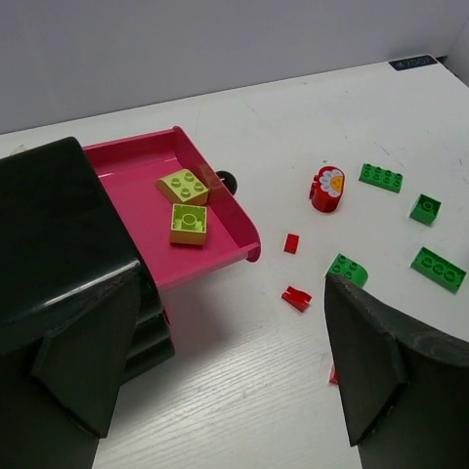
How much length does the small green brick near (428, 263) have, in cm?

6 cm

